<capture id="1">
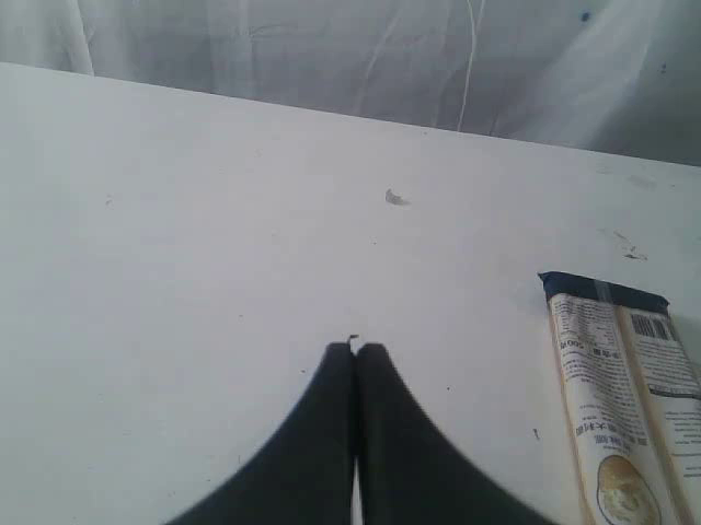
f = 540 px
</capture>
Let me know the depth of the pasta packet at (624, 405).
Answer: Roughly 0.320 m.
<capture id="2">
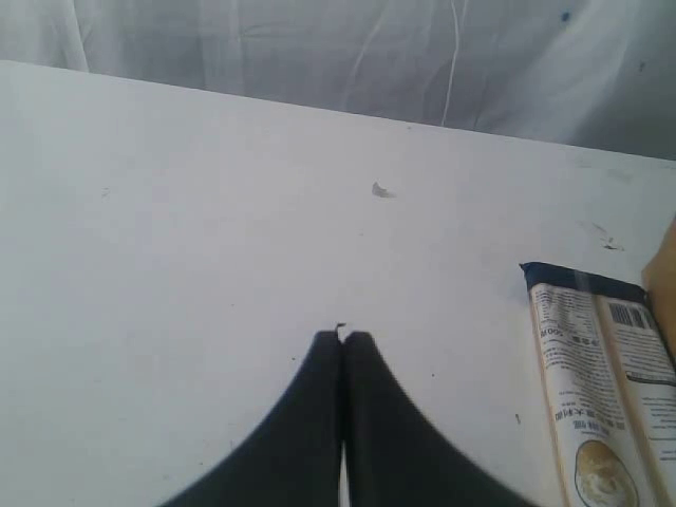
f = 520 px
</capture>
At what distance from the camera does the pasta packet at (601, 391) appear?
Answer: Roughly 0.309 m.
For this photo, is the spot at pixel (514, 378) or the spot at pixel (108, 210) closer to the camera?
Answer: The spot at pixel (514, 378).
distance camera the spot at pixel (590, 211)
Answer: Roughly 0.552 m.
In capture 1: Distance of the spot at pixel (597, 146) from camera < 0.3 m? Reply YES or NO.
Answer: NO.
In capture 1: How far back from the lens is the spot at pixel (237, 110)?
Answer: Roughly 0.691 m.
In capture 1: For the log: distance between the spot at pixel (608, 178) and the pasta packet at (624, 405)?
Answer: Roughly 0.396 m.
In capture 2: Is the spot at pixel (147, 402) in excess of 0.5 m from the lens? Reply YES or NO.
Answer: NO.
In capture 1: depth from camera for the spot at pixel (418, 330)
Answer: Roughly 0.371 m.
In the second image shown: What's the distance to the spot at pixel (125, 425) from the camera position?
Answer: Roughly 0.283 m.
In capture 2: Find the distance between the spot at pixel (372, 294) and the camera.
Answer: Roughly 0.397 m.
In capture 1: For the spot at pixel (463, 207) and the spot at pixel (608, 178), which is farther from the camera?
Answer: The spot at pixel (608, 178).
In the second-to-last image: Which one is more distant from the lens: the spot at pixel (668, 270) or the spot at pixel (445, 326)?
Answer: The spot at pixel (668, 270).
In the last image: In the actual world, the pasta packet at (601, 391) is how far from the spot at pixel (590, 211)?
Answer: Roughly 0.291 m.
